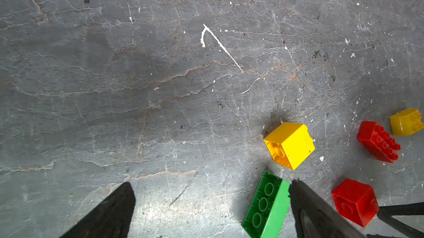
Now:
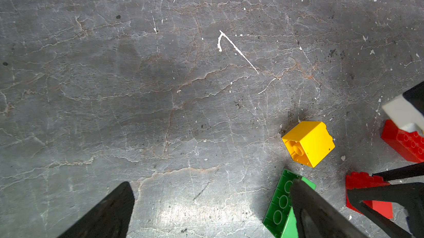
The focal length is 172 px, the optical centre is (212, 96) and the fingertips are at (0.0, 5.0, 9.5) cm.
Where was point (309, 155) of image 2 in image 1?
[290, 157]
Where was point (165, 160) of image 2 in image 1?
[139, 164]
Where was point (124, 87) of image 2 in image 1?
[93, 83]
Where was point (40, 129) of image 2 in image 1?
out of view
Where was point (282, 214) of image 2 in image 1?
[261, 216]
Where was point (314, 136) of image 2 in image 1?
[296, 138]
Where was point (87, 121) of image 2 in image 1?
[46, 120]
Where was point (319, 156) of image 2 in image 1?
[300, 158]
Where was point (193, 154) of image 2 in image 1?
[170, 157]
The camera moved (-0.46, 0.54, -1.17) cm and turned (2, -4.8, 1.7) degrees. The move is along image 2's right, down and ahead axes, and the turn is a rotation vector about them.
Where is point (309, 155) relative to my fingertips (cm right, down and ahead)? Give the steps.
In image 1: (290, 157)
Lens distortion: small
With the camera's turn undone = (290, 157) rotated by (-2, 4.8, -1.7) degrees = (311, 164)
Disparity in y = 164 − 155 = 9 px, too small to triangulate
Depth by eye ≈ 18.4 cm
Right of the camera ≈ 10.4 cm
Down from the camera ≈ 5.9 cm
Offset = (right, down, depth) − fingertips = (10.4, 5.9, 18.4) − (0.0, 5.0, 9.5) = (10.4, 0.9, 8.9) cm
Would the fingertips close on that exact spot? no
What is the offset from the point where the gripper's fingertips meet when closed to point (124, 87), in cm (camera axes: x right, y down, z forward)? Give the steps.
In image 1: (93, 83)
Lens distortion: small
With the camera's turn undone = (93, 83) rotated by (-2, 4.8, -1.7) degrees = (113, 93)
Disparity in x = 113 − 124 = -11 px
Pixels from centre = 113 − 212 = -99 px
Depth = (focal length × move right − pixels from centre × move ahead) ÷ disparity = (172 × (-0.46) − (-99) × (-1.17)) ÷ (-11) = (-79.12 − 115.83) ÷ (-11) = -194.95 ÷ (-11) = 17.7 cm
Right of the camera = (x − centre x) × depth ÷ focal length = (124 − 212) × 17.7 ÷ 172 = -9.1 cm
Down from the camera = (y − centre y) × depth ÷ focal length = (87 − 96) × 17.7 ÷ 172 = -0.9 cm
Offset = (right, down, depth) − fingertips = (-9.1, -0.9, 17.7) − (0.0, 5.0, 9.5) = (-9.1, -5.9, 8.2) cm
Would the fingertips close on that exact spot? no
